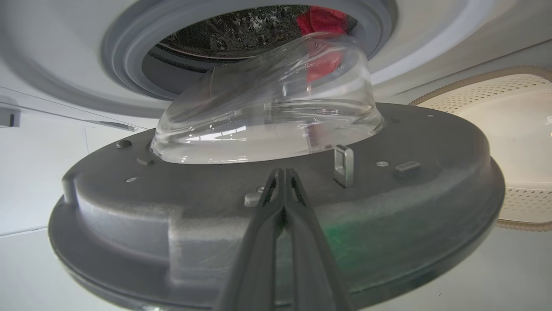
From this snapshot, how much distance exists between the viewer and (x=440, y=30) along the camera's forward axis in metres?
0.204

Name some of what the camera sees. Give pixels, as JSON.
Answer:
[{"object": "drum", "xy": [224, 30]}]

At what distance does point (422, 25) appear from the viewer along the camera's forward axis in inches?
7.90

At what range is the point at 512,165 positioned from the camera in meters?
0.352
